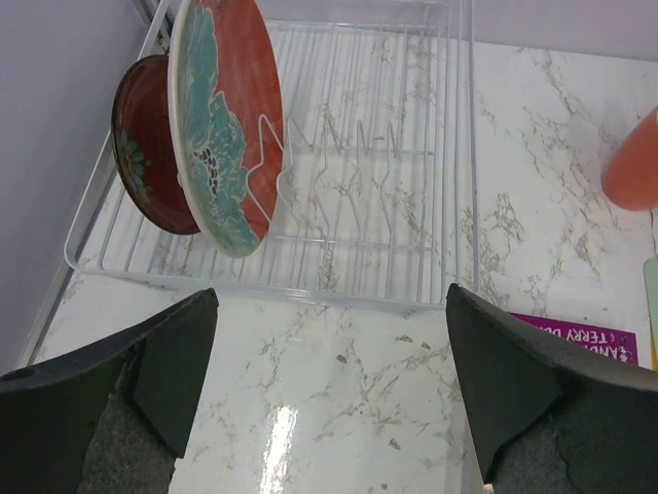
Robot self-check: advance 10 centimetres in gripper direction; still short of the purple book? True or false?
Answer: false
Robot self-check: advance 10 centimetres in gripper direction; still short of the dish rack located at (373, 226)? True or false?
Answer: true
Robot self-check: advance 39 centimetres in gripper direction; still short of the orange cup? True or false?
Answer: false
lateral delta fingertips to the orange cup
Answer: right by 28.4 centimetres
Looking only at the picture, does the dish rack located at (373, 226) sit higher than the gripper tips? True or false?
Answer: true
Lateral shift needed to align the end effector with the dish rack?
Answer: right by 4.3 centimetres
